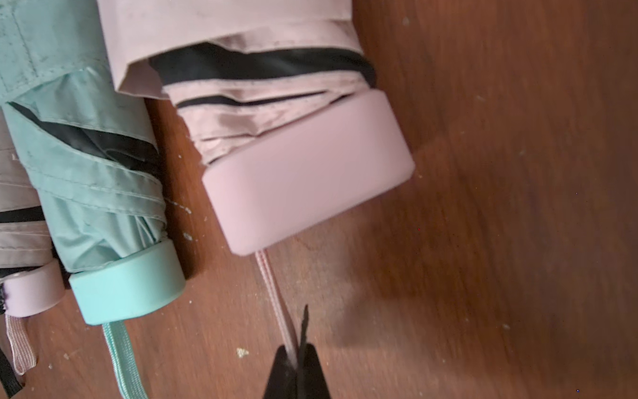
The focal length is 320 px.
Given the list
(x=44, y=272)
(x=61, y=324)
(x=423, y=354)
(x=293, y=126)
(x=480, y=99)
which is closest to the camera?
(x=293, y=126)

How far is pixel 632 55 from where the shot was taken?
0.079 meters

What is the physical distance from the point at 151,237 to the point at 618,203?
0.153 m

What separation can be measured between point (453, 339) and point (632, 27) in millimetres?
91

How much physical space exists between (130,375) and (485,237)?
0.567 feet

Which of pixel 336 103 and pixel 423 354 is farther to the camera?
pixel 423 354

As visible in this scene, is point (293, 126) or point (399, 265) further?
point (399, 265)

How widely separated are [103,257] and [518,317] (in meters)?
0.149

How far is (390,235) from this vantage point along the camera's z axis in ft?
0.353

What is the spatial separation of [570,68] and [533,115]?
0.013 metres

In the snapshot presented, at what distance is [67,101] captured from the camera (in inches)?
4.38

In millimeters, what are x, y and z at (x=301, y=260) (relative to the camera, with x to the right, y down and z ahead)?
(-7, 21, 121)

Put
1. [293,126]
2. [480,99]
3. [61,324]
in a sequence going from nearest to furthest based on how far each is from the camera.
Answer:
[293,126]
[480,99]
[61,324]

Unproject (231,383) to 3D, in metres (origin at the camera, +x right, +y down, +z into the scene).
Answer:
(-0.041, 0.079, 0.150)

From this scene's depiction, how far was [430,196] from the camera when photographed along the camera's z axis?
101 mm

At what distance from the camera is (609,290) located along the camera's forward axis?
0.091 metres

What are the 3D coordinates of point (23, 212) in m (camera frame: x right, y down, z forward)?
(-0.155, 0.006, 0.159)

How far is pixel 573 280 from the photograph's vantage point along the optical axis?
93mm

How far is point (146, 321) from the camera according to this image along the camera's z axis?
164mm

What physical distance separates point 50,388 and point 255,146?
0.867 feet

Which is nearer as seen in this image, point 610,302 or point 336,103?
point 336,103

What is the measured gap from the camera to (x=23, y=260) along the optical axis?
0.530ft

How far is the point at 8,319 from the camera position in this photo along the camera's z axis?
7.76 inches
